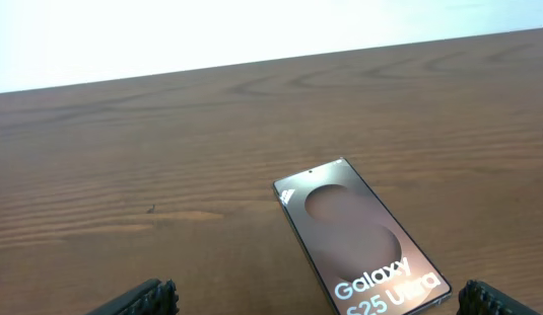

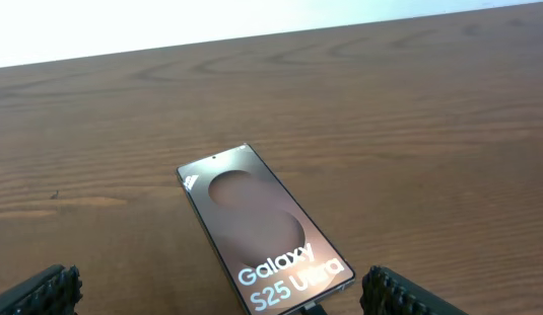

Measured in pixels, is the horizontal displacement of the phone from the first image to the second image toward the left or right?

left

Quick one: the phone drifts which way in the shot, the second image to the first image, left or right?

right

